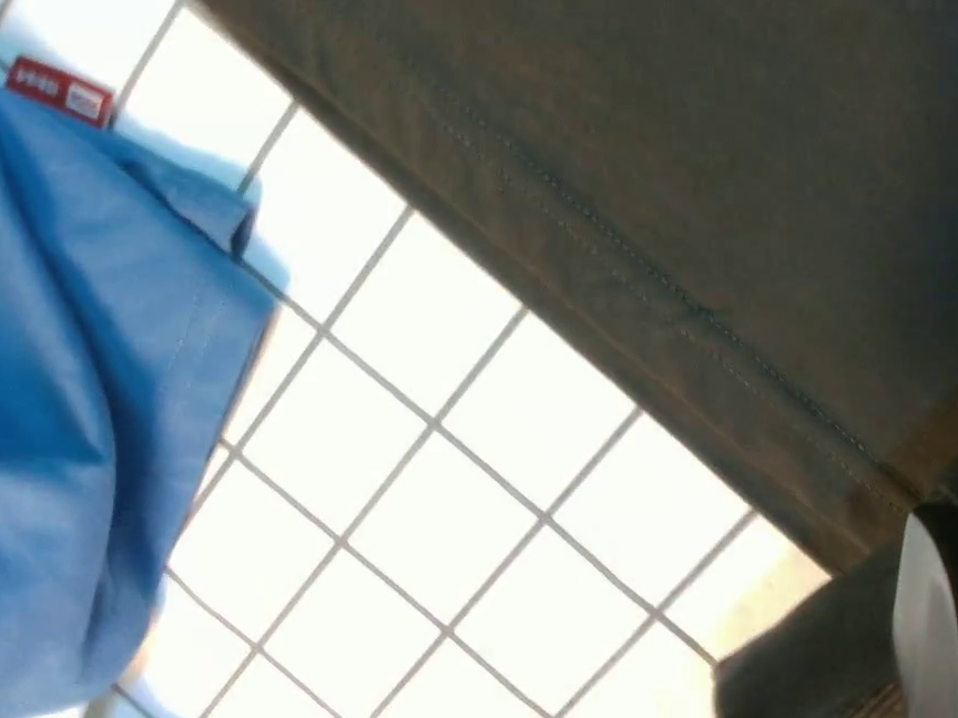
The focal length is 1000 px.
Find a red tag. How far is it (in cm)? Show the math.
Pixel: (57, 92)
Edges: (10, 67), (111, 112)
Apparent size = sqrt((111 - 10)^2 + (112 - 67)^2) = 111 px
Physical size: about 3.1 cm
Distance from the camera = focal length * physical size / apparent size = 1000 * 3.1 / 111 = 27.9 cm
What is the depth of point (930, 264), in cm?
22.1
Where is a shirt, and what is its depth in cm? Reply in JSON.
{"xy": [724, 142], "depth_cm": 22.5}
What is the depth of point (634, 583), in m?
0.262
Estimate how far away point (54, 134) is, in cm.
25.8
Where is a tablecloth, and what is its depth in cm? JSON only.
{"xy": [424, 519], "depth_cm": 27.1}
